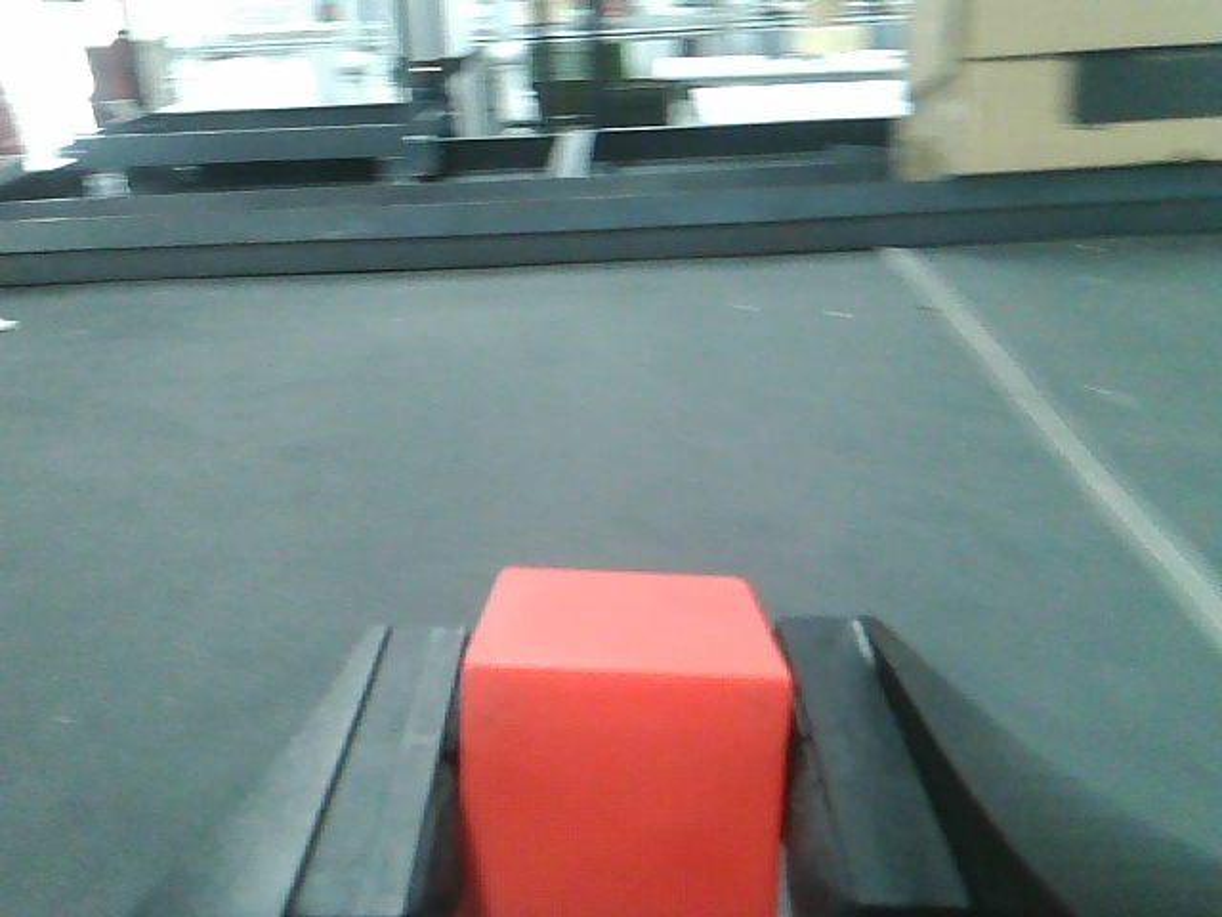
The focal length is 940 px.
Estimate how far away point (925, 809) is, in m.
0.080
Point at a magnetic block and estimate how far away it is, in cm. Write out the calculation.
Pixel: (625, 715)
Edges: (461, 743), (785, 743)
Size in pixels = 785 - 461 = 324 px
Actual size ~ 3.2 cm
Depth = focal length * actual size / size in pixels = 940 * 3.2 / 324 = 9.3 cm
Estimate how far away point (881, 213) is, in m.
1.083
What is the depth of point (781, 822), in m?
0.094
